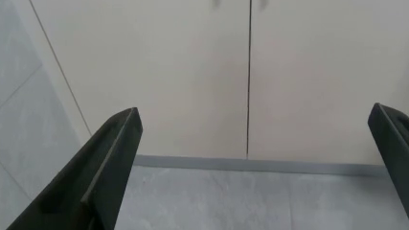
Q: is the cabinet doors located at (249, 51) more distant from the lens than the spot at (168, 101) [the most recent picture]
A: No.
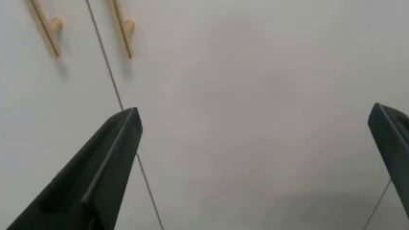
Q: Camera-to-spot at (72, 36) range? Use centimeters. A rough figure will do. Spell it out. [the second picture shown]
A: Thirty-four centimetres.
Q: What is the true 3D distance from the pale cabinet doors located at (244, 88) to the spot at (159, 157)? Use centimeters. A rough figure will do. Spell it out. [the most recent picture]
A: Eighteen centimetres.
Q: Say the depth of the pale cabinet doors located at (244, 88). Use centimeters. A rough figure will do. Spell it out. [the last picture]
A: Thirty-six centimetres.
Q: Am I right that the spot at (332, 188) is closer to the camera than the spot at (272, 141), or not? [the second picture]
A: No.
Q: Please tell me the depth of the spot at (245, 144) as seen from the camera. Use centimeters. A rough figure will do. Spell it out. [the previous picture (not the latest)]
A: Seventy-nine centimetres.
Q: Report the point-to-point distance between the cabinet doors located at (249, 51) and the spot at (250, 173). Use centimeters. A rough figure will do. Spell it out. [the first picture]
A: Forty-five centimetres.
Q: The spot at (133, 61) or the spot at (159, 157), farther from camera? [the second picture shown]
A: The spot at (159, 157).
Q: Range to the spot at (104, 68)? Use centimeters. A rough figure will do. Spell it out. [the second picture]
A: Thirty-six centimetres.
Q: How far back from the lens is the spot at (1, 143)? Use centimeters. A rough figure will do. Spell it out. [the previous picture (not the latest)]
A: Fifty-five centimetres.
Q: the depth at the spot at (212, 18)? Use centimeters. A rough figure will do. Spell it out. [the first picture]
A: Fifty-six centimetres.
